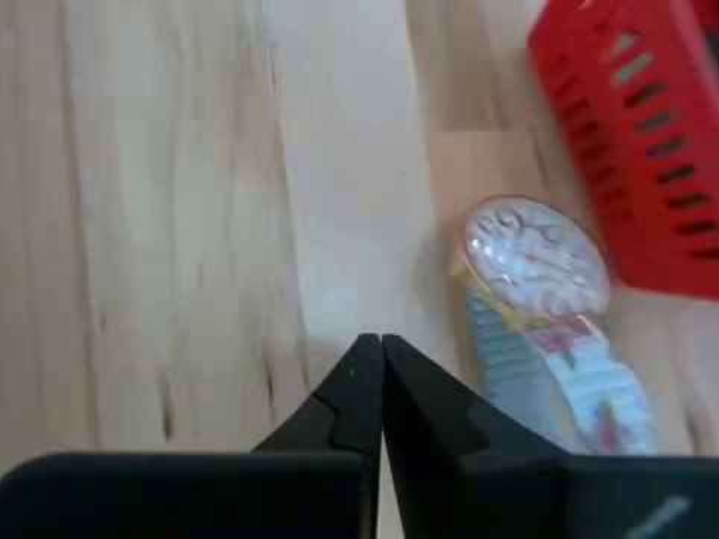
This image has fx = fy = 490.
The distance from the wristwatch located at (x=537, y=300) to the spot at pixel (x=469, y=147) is 0.056 m.
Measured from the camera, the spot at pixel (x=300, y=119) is 0.141 m away.
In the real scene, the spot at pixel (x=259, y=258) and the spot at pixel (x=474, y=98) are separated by 0.086 m, point to point.
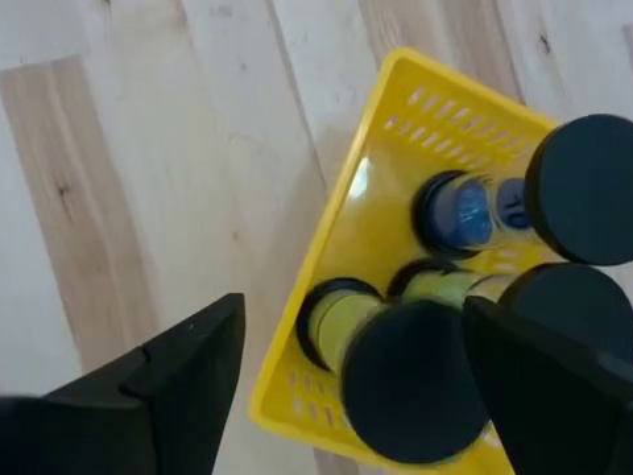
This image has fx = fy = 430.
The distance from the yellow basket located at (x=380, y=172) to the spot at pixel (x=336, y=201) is 0.069 m.
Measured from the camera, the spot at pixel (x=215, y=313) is 0.093 m away.
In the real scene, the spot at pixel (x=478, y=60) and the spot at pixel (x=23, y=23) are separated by 0.226 m, point to point.
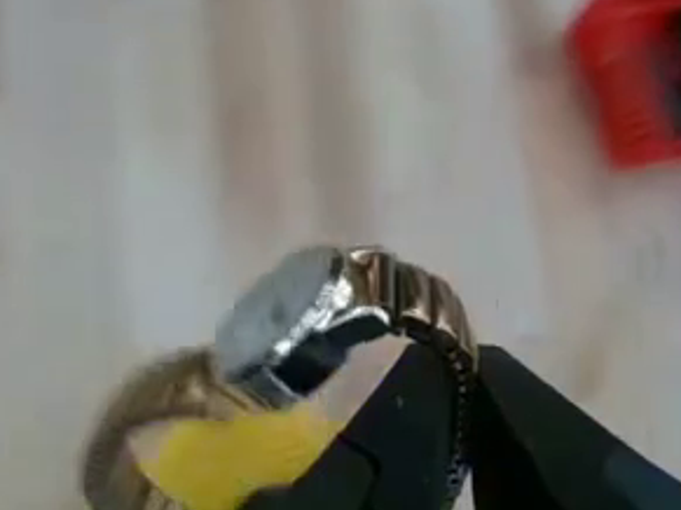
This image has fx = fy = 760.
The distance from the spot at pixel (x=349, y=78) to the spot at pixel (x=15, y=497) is 0.242 m.
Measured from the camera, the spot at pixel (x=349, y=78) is 0.390 m away.
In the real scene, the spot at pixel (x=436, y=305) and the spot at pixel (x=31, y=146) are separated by 0.270 m, point to point.
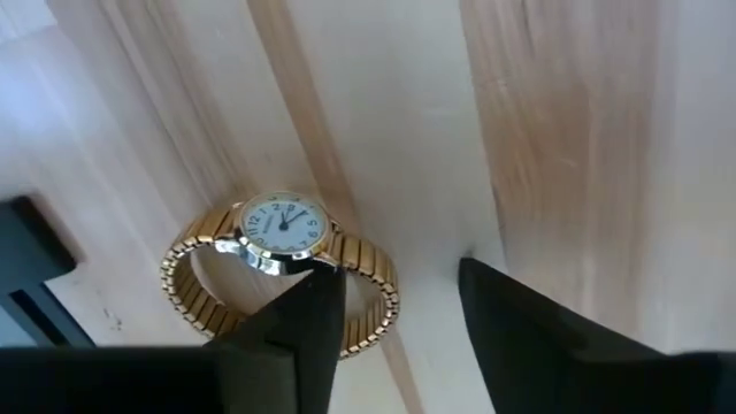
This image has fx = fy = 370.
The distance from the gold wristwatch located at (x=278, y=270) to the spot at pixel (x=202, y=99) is 0.045 m.
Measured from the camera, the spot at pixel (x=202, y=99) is 0.089 m away.
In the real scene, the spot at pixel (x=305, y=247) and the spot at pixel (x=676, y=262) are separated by 0.100 m, point to point.
